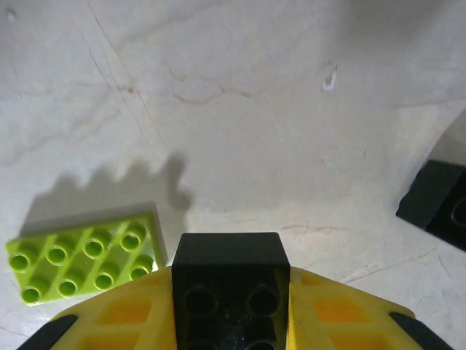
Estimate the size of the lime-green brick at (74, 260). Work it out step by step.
Actual size ~ 6.1 cm
Edge pixels: (14, 273), (158, 244)
Size in pixels = sqrt((158 - 14)**2 + (273 - 244)**2) = 147 px
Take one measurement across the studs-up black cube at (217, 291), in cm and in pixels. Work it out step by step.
Actual size ~ 3.1 cm
Edge pixels: (172, 291), (288, 291)
Size in pixels = 288 - 172 = 116 px
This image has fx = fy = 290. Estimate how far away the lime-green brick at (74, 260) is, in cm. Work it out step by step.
Distance = focal length * actual size / size in pixels = 290 * 6.1 / 147 = 12.0 cm
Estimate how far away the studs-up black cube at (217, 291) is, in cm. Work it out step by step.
Distance = focal length * actual size / size in pixels = 290 * 3.1 / 116 = 7.8 cm
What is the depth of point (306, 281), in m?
0.08
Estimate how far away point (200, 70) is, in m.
0.12
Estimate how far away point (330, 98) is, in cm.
13.1
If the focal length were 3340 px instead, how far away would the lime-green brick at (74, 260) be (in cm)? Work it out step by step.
Distance = focal length * actual size / size in pixels = 3340 * 6.1 / 147 = 138.6 cm
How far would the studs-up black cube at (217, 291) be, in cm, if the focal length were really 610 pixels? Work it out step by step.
Distance = focal length * actual size / size in pixels = 610 * 3.1 / 116 = 16.3 cm
